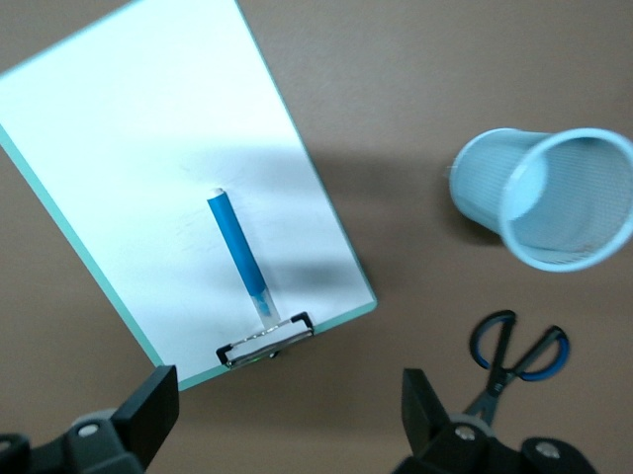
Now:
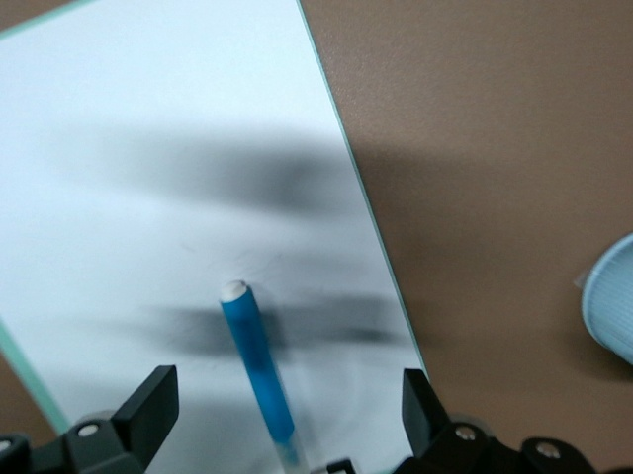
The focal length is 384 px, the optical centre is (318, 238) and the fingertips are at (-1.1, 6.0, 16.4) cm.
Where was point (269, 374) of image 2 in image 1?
[242, 246]
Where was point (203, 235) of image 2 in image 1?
[193, 159]
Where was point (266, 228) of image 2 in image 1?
[232, 152]
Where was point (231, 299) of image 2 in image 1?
[213, 197]
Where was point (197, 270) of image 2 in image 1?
[191, 182]
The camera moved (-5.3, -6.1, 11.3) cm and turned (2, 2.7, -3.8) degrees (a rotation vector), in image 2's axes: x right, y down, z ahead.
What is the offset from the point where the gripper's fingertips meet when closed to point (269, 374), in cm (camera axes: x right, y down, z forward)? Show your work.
Match in image 1: (242, 246)
Lens distortion: small
Corrected for the turn = (242, 246) rotated by (-2, -2.7, 3.8) degrees = (222, 254)
Disparity in y = 254 - 374 = -120 px
Pixels from centre = 254 - 238 = 16 px
Depth = (focal length * move down - pixels from centre * move ahead) / disparity = (384 * (-6.1) - 16 * 11.3) / (-120) = (-2342.4 - 180.8) / (-120) = -2523.2 / (-120) = 21.0 cm
Right of the camera = (x - centre x) * depth / focal length = (269 - 318) * 21.0 / 384 = -2.7 cm
Down from the camera = (y - centre y) * depth / focal length = (374 - 238) * 21.0 / 384 = 7.4 cm
From the fingertips = (right, down, depth) - fingertips = (-2.7, 7.4, 21.0) - (-1.1, 6.0, 16.4) = (-1.6, 1.4, 4.6) cm
Between the fingers? no
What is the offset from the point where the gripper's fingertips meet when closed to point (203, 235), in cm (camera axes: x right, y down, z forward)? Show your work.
Match in image 1: (193, 159)
Lens distortion: small
Corrected for the turn = (193, 159) rotated by (-2, -2.7, 3.8) degrees = (179, 163)
Disparity in y = 163 - 235 = -72 px
Pixels from centre = 163 - 238 = -75 px
Depth = (focal length * move down - pixels from centre * move ahead) / disparity = (384 * (-6.1) - (-75) * 11.3) / (-72) = (-2342.4 - (-847.5)) / (-72) = -1494.9 / (-72) = 20.8 cm
Right of the camera = (x - centre x) * depth / focal length = (203 - 318) * 20.8 / 384 = -6.2 cm
Down from the camera = (y - centre y) * depth / focal length = (235 - 238) * 20.8 / 384 = -0.2 cm
From the fingertips = (right, down, depth) - fingertips = (-6.2, -0.2, 20.8) - (-1.1, 6.0, 16.4) = (-5.1, -6.2, 4.4) cm
Between the fingers? no
